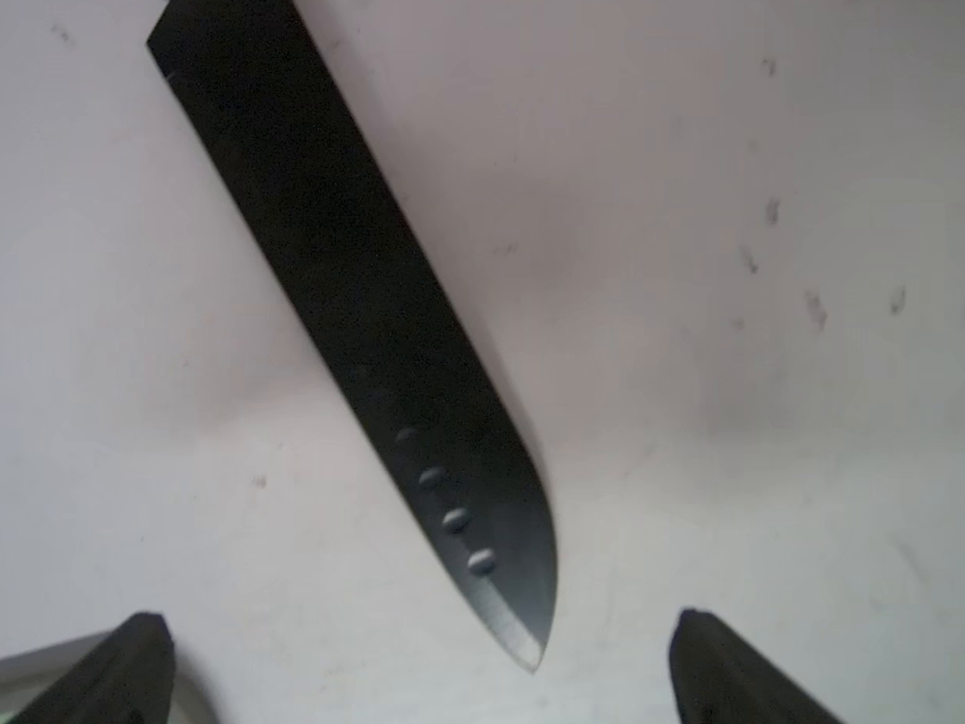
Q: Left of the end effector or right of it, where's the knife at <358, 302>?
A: Left.
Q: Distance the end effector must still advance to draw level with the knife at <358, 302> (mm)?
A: Roughly 73 millimetres.
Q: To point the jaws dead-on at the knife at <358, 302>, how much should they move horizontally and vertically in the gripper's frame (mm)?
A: Left by 17 millimetres / up by 33 millimetres.
